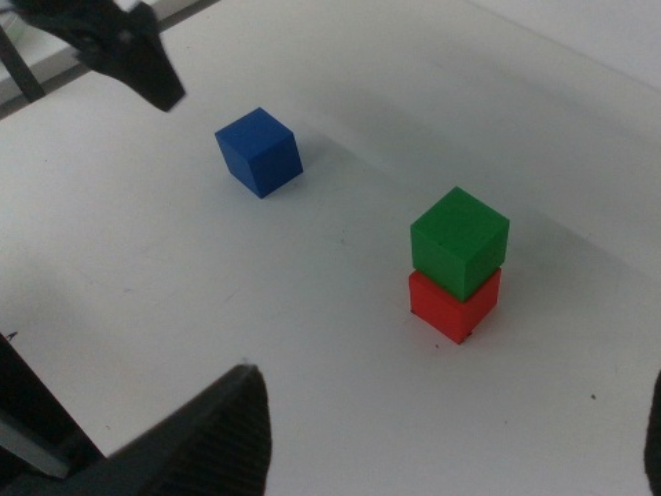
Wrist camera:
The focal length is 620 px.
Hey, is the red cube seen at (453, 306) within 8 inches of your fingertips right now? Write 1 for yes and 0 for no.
0
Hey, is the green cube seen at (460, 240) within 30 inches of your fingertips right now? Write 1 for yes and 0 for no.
1
